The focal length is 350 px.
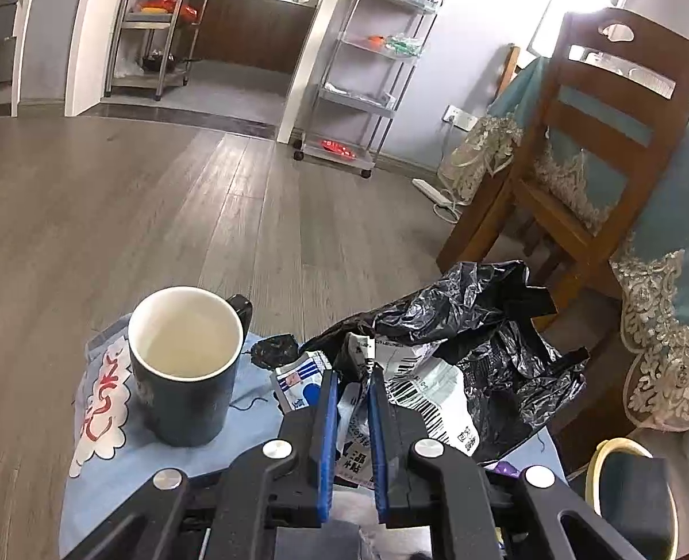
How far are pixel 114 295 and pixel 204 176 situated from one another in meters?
0.61

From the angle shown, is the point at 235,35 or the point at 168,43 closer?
the point at 168,43

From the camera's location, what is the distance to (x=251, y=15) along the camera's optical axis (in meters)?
2.45

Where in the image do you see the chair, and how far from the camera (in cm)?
(601, 130), 52.1 cm

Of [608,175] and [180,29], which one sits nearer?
[608,175]

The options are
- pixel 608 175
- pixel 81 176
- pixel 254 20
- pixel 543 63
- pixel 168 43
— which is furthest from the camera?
pixel 254 20

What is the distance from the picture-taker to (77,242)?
26.98 inches

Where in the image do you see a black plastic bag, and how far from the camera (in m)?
[478,323], 0.129 m

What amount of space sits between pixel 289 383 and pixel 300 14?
11.304 ft

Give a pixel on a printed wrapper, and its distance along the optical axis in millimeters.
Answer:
(428,390), 121 millimeters

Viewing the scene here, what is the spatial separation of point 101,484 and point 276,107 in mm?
2232

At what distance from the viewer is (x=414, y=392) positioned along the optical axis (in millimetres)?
120

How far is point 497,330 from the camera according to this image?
0.441 ft

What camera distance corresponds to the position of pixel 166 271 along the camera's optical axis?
72.7 cm

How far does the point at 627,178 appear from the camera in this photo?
47.7 centimetres

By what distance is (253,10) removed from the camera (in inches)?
95.32

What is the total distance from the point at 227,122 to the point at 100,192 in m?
0.91

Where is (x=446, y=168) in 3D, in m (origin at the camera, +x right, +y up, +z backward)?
(0.312, 0.346, -1.020)

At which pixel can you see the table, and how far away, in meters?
(116, 472), 0.207 meters

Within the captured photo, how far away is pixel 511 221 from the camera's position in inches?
68.38

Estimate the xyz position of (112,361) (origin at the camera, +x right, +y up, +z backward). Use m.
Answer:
(-0.226, -0.076, -0.283)
